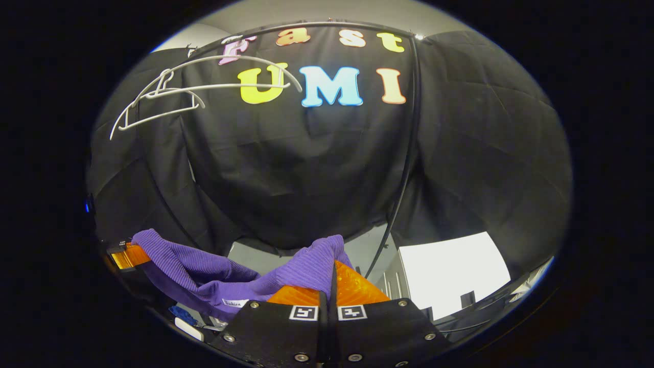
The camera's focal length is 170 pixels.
Depth to point [256, 152], please. Round it.
Answer: 81 centimetres
Depth to point [274, 225], please. Round it.
Answer: 100 centimetres
Depth to point [431, 165], please. Round it.
Answer: 86 centimetres
Depth to point [443, 165], please. Round it.
Answer: 75 centimetres
Depth to point [464, 170], please. Round it.
Answer: 59 centimetres
Depth to point [344, 206], please. Round it.
Answer: 102 centimetres
please estimate depth for point [217, 186]
Round it.
Answer: 85 centimetres
